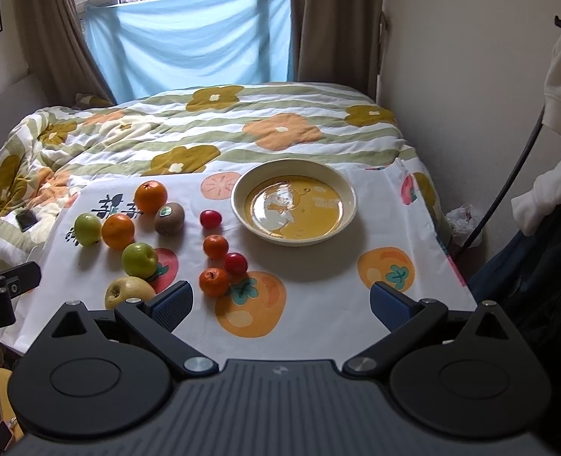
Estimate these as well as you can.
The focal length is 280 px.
The point at column 295, row 16 is at a depth of 1213 millimetres.
The segment joining the point at column 264, row 269 and the point at column 328, row 77 has a length of 1450 millimetres.
From the point at column 344, row 343 to the point at column 413, row 18 it is 1325 millimetres.
As for the point at column 84, row 69 and the point at column 227, row 239, the farther away is the point at column 84, row 69.
